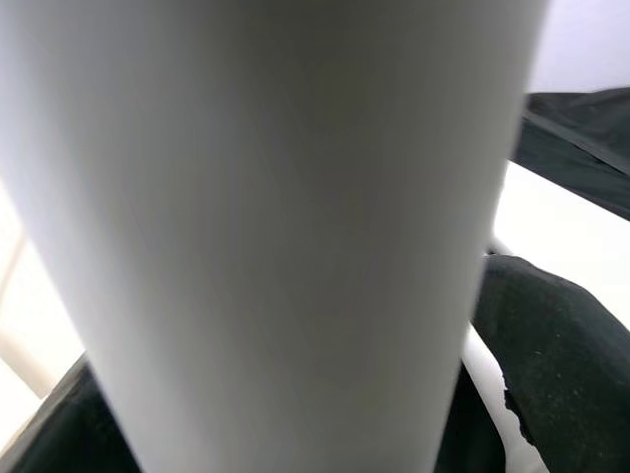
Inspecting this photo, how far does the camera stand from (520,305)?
0.223ft

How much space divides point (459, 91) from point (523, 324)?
4.1cm

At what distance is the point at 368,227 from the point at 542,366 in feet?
0.129

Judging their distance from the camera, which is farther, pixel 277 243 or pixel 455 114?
pixel 455 114

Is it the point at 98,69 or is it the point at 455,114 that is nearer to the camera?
the point at 98,69

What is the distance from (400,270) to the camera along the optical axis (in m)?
0.055

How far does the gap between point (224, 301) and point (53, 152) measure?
2.9 cm

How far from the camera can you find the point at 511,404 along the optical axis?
0.237 ft

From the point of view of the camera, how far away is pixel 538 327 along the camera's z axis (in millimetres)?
65

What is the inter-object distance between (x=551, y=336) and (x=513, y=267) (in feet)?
0.043

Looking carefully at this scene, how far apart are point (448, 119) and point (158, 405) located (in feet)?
0.201

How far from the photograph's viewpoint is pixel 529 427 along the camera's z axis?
6.8cm

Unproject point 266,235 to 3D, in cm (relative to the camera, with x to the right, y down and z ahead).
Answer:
(-0.6, 0.0, 4.8)

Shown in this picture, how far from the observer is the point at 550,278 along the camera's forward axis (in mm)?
68

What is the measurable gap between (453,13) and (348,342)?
0.058 meters

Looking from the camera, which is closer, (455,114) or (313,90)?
(313,90)

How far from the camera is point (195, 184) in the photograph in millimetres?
47

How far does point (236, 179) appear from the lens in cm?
4.6

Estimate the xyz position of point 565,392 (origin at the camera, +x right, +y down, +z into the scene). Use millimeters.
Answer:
(38, 23, 61)

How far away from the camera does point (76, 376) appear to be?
0.068 metres

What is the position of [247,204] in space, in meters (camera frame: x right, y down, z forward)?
(-0.008, -0.004, 0.047)
